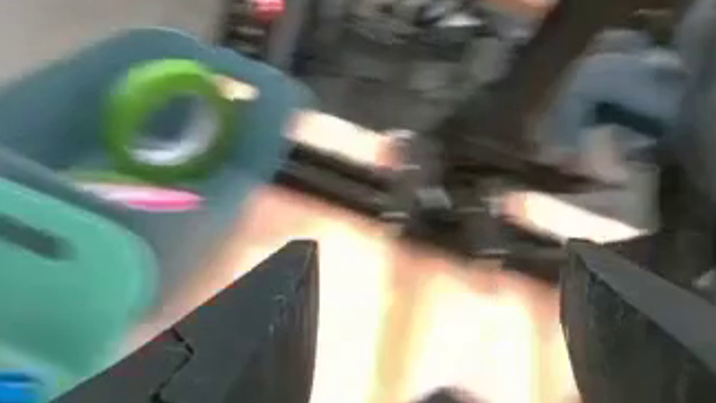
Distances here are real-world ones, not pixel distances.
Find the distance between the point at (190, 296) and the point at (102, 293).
0.139 m
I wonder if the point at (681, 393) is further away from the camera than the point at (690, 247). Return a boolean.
false
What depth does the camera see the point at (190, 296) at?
0.579 m
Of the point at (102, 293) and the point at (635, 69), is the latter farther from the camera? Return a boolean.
true
